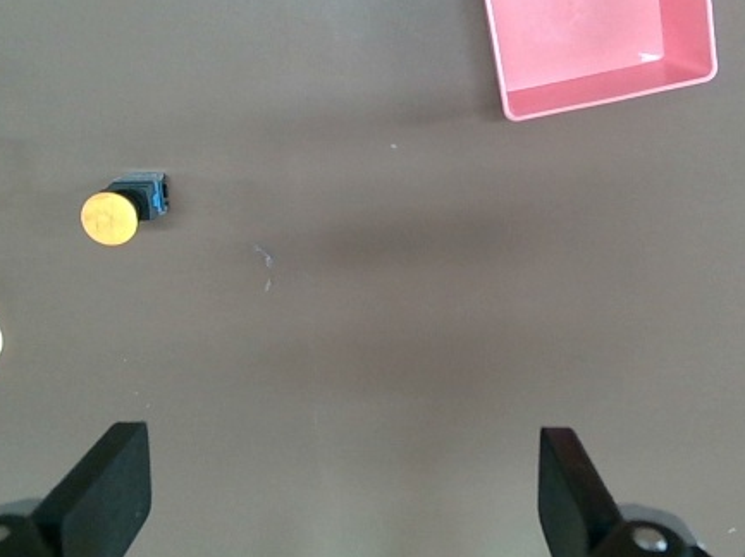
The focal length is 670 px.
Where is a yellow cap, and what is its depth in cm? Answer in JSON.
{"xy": [109, 217], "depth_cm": 46.8}
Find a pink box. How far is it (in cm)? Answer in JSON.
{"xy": [599, 14], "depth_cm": 50.0}
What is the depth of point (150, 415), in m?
0.603
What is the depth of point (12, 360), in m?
0.588
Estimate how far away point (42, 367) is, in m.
0.590
